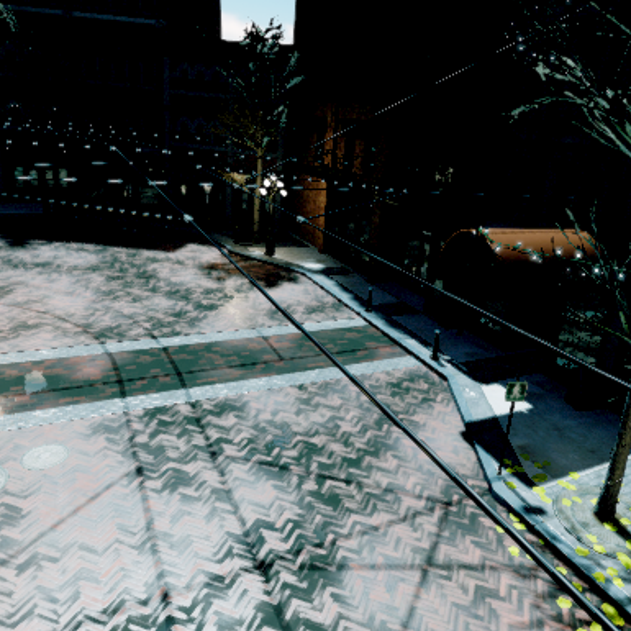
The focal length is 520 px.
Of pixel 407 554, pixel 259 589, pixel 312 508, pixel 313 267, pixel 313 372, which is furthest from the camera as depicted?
pixel 313 267

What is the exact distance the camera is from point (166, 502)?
9.15 metres

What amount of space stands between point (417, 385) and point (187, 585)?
752 cm

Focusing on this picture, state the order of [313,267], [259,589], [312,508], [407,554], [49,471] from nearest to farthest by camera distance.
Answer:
[259,589] → [407,554] → [312,508] → [49,471] → [313,267]

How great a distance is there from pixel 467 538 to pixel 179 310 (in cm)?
1181

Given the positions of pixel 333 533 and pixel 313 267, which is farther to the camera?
pixel 313 267

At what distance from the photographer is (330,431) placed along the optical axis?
11302mm

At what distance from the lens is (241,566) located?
7953 millimetres

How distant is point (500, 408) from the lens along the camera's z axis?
40.2 ft

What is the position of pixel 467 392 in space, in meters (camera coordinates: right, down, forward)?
(3.87, 1.92, 12.95)

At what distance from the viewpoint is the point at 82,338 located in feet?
49.2

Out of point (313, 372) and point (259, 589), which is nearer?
point (259, 589)

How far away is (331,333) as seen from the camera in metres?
16.4

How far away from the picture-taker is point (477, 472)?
1018 cm

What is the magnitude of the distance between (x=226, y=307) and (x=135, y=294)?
330 cm

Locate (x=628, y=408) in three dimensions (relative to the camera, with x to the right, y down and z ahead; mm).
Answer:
(5062, 1505, 8090)

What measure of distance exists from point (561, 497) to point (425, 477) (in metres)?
2.46

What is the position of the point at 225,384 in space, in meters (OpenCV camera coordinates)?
(-2.09, 1.63, 13.00)

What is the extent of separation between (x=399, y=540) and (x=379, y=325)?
29.7 feet

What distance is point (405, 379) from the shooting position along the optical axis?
13.8 metres

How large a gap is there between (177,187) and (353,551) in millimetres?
26855

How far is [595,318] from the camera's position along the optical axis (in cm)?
1245
